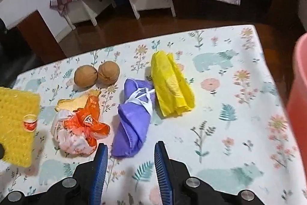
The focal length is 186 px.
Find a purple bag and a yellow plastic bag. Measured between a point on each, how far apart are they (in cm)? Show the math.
Purple bag: pixel (135, 117), depth ~ 18.9 cm
Yellow plastic bag: pixel (171, 91), depth ~ 19.9 cm
Offset across the image ~ 4.8 cm
Depth offset = 19.9 - 18.9 = 1.0 cm
Total distance = sqrt(offset across the image**2 + depth offset**2) = sqrt(4.8**2 + 1.0**2) = 4.9 cm
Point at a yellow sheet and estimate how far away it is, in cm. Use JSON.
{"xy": [15, 124], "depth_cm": 16.3}
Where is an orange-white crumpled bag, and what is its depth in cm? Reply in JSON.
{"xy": [81, 130], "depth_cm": 19.2}
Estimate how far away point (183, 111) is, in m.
0.201
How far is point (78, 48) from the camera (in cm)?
161.5
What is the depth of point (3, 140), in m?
0.159
